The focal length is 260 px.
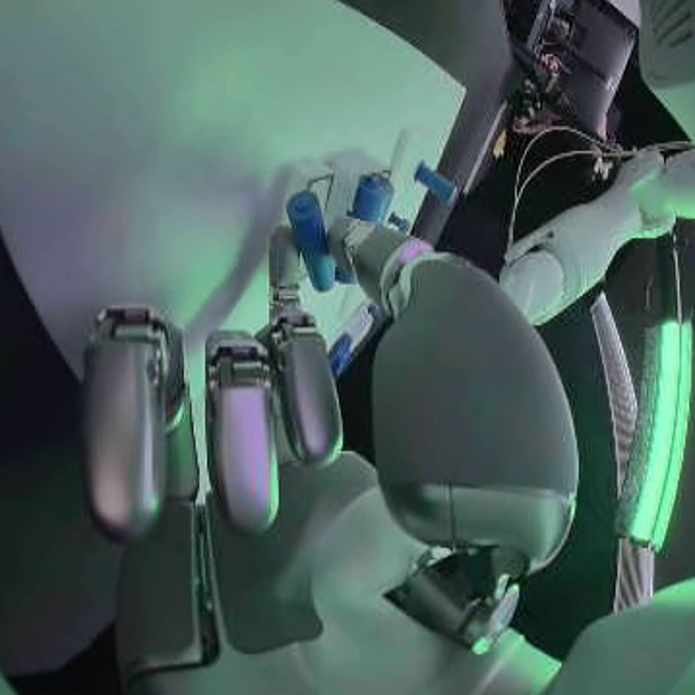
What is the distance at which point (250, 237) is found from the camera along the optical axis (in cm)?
11.6

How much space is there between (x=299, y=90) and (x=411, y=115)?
0.127 m

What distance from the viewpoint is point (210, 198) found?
86mm

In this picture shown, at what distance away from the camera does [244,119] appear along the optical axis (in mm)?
77

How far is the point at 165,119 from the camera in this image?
5.4 cm

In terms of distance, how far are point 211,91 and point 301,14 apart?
1.72 inches

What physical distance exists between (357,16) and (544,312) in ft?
1.237

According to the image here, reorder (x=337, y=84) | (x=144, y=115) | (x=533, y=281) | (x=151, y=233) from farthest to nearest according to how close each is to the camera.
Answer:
(x=533, y=281)
(x=337, y=84)
(x=151, y=233)
(x=144, y=115)

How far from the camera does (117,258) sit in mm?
66

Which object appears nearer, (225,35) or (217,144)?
(225,35)

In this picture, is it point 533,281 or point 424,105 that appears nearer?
point 424,105

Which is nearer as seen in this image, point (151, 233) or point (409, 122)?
point (151, 233)

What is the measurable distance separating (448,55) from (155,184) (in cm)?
24.3

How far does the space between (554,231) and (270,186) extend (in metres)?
0.424

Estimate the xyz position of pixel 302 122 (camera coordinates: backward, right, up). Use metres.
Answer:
(-0.099, -0.020, 0.082)

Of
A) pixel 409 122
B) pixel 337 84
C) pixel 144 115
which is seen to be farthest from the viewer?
pixel 409 122

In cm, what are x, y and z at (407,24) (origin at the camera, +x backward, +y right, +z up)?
(-10.5, 3.9, 15.4)

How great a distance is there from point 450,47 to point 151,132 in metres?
0.241

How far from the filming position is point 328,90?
0.320 feet

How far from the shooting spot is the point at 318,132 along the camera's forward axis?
0.361 ft

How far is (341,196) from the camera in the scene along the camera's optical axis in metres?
0.133

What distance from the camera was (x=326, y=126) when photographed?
0.112 metres

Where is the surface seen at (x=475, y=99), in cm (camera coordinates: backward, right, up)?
(-28.6, 19.6, 28.7)
